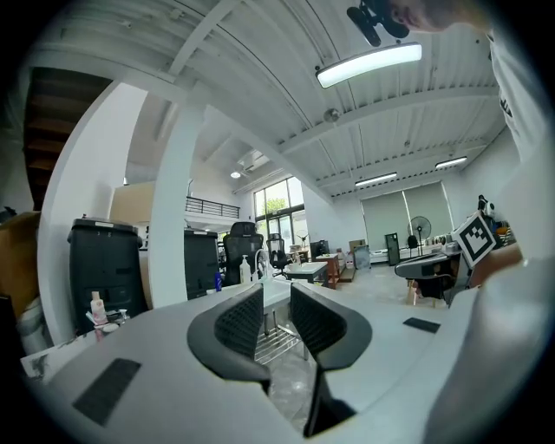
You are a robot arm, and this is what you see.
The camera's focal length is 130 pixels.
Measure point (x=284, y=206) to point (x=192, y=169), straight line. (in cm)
548.1
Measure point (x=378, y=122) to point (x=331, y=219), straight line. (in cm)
419.2
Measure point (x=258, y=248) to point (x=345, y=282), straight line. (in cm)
291.1
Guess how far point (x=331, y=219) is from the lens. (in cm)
543.5
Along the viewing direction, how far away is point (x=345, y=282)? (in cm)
320.3
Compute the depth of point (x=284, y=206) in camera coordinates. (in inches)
276.7
